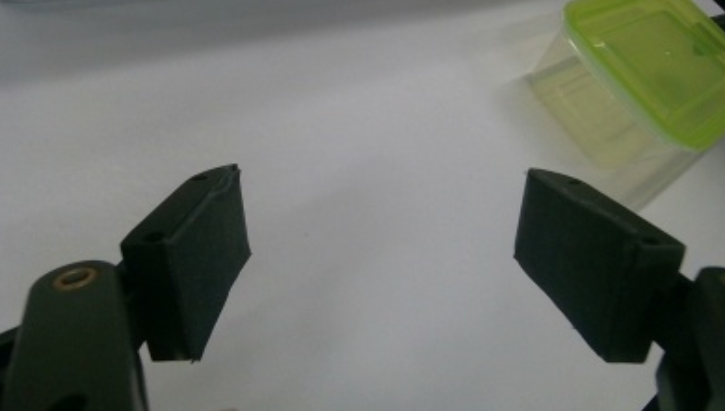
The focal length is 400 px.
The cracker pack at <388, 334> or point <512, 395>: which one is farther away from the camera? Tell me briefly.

This photo doesn't show any cracker pack.

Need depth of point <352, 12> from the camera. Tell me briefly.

Relative to the camera, point <352, 12> sits at a depth of 24.9 cm.

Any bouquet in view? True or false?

False

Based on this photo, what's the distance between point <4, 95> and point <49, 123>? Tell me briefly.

Point <49, 123> lies at a distance from point <4, 95> of about 2.1 cm.

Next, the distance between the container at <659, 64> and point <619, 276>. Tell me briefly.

A string stretched from the container at <659, 64> to point <619, 276> would measure 23.1 cm.

